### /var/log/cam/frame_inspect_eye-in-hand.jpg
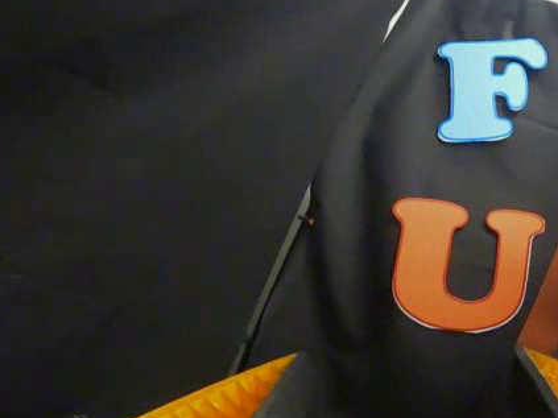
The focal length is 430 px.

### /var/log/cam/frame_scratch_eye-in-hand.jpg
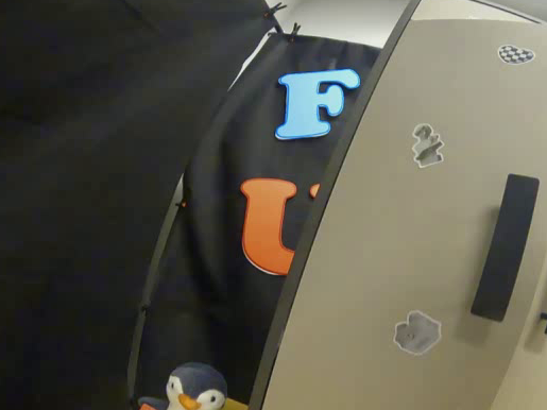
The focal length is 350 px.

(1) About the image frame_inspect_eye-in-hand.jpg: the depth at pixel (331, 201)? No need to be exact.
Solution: 1055 mm
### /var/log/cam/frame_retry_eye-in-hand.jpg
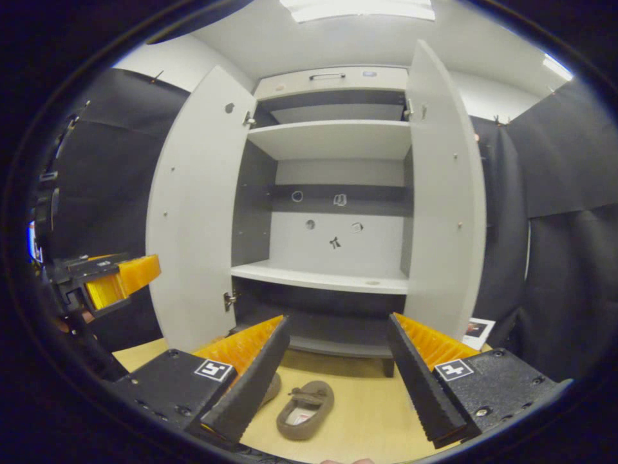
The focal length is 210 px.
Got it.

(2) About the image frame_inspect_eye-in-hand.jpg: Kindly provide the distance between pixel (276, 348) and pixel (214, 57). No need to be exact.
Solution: 790 mm
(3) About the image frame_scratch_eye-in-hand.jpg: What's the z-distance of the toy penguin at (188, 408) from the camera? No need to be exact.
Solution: 540 mm
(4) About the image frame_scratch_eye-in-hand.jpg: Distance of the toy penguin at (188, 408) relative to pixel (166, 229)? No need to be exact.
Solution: 745 mm
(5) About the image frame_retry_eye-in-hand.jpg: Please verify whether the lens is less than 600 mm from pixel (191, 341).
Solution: yes
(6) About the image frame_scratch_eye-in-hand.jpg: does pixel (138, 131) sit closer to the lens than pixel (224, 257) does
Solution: yes
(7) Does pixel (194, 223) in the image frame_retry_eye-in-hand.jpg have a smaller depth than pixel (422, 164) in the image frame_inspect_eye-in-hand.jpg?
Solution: yes
